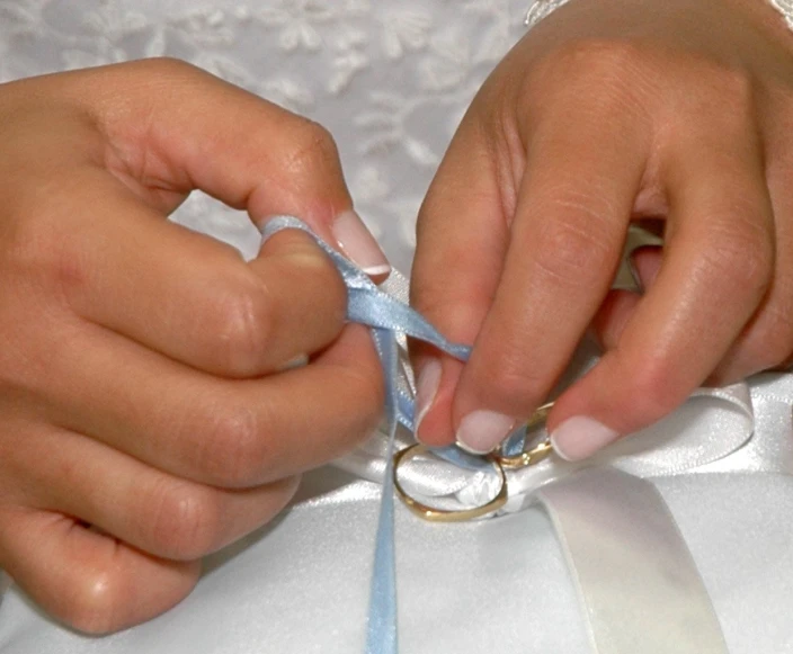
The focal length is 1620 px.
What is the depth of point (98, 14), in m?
0.37
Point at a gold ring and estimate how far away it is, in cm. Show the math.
Location: (445, 512)
Endpoints: (394, 480), (502, 505)
Apparent size = √((502 - 394)² + (505 - 480)²) = 111 px
Physical size ≈ 2.0 cm
Depth = focal length · physical size / apparent size = 1620 · 2.0 / 111 = 29.2 cm
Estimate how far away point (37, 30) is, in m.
0.37
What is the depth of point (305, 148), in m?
0.28
